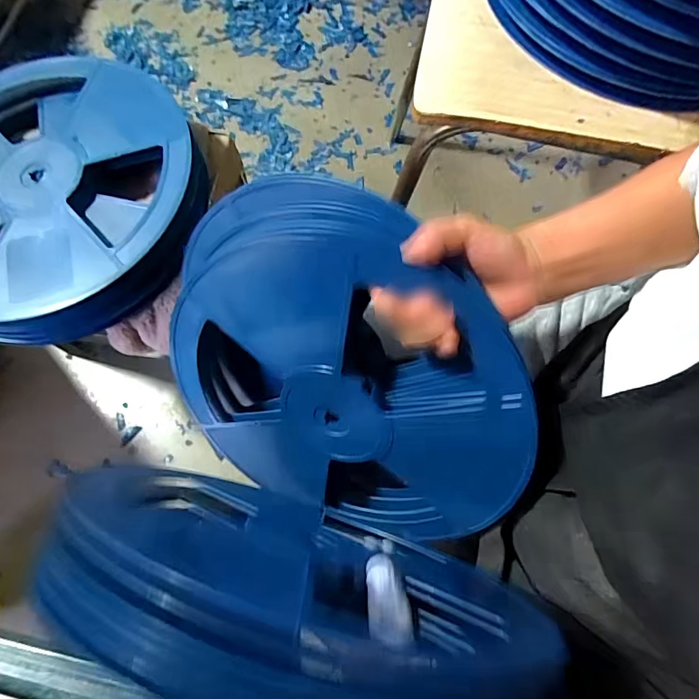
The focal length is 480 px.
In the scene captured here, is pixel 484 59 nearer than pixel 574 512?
No

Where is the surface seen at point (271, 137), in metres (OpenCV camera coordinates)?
(-0.149, -0.407, 0.919)

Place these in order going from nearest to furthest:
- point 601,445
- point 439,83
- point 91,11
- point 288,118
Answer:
1. point 601,445
2. point 439,83
3. point 288,118
4. point 91,11

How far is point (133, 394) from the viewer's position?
0.757 metres

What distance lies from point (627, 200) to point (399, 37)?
86.7 centimetres

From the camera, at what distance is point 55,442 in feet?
2.410

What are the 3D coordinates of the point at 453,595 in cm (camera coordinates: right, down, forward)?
(6.5, 15.3, 29.7)

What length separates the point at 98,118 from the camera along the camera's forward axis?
1.695ft

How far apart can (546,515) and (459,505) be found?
0.233ft

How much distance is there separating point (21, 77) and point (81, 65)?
6.7 cm

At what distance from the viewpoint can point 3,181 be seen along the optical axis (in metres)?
0.492

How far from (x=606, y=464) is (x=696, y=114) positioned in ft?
1.134

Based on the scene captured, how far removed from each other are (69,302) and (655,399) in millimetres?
469

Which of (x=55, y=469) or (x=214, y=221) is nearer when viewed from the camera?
(x=214, y=221)

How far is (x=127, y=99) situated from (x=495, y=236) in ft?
1.408

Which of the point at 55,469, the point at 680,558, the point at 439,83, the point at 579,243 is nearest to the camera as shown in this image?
the point at 680,558

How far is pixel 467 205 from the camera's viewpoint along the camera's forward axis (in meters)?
0.928

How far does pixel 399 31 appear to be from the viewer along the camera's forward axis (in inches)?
40.07

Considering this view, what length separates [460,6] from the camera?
46.6 cm

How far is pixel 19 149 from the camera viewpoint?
50.6 centimetres

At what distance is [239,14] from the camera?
40.31 inches

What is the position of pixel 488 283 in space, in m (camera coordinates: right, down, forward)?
(0.100, -0.048, 0.345)

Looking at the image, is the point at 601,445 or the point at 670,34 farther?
the point at 670,34
